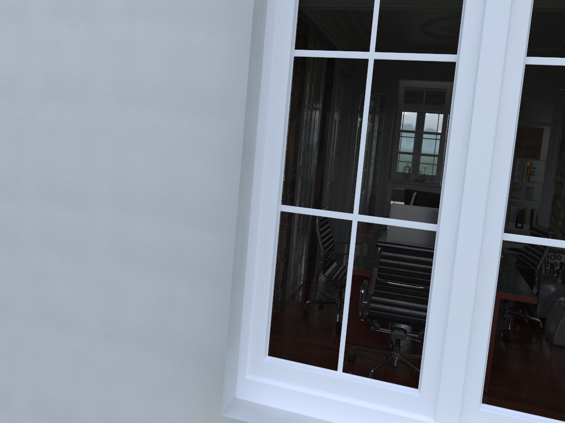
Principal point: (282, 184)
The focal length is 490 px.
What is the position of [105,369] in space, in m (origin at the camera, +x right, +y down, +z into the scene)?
(-0.77, 0.81, 2.14)

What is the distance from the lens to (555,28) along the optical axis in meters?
4.93

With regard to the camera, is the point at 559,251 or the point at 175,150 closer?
the point at 175,150

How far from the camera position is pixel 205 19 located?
1.90 metres

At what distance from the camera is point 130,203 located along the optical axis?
2.05m

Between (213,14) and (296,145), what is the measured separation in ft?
8.96

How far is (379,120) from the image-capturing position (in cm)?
1080

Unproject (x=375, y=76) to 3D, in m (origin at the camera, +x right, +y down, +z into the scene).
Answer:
(1.35, -1.56, 7.07)

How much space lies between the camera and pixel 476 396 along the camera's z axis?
157cm

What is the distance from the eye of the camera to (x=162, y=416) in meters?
2.07

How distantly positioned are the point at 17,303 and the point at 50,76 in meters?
1.05

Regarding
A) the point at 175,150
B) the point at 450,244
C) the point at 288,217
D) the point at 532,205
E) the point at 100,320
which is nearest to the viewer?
the point at 450,244

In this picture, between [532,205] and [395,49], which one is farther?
[532,205]

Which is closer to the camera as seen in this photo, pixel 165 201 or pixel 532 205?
pixel 165 201

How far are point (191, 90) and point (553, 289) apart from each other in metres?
4.50

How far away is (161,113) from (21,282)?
1059mm

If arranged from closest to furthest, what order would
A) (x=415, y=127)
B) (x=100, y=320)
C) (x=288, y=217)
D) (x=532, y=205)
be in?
(x=100, y=320) < (x=288, y=217) < (x=415, y=127) < (x=532, y=205)

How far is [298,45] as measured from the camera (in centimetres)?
445

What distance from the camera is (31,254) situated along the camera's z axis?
87.3 inches

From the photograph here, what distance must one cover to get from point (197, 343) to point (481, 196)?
48.8 inches

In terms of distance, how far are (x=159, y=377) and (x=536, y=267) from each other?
385 centimetres

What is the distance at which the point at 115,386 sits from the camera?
213cm

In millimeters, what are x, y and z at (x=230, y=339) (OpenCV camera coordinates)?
(-179, 540, 1695)
